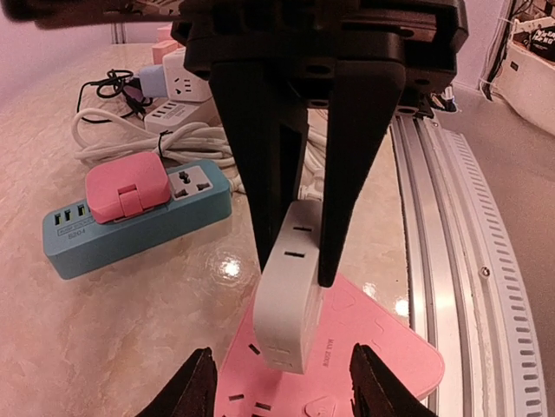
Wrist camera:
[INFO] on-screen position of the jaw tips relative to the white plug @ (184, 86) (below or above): below
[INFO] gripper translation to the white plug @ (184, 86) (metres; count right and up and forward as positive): (-0.109, +0.072, +0.292)
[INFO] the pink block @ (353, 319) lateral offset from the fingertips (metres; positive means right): +0.040
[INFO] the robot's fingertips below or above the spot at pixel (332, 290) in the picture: below
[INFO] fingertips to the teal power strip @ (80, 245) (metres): 0.171
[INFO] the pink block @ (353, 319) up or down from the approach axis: down
